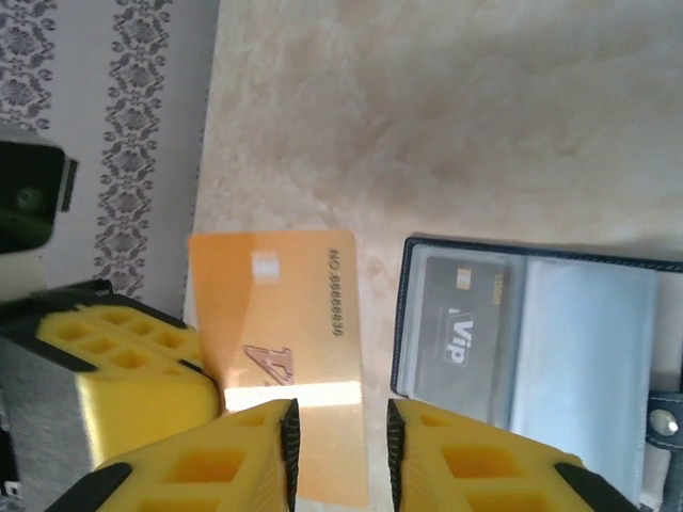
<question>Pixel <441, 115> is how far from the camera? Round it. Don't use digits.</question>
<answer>twenty-six centimetres</answer>
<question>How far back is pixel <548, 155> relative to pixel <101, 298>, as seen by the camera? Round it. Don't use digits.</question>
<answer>four centimetres</answer>
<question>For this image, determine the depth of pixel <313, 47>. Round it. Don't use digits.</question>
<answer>thirty-seven centimetres</answer>
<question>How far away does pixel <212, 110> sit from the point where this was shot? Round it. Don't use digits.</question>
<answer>fifty-five centimetres</answer>
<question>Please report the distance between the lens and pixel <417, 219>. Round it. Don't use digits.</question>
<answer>twenty-seven centimetres</answer>
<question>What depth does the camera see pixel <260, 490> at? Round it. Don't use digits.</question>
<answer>six centimetres</answer>
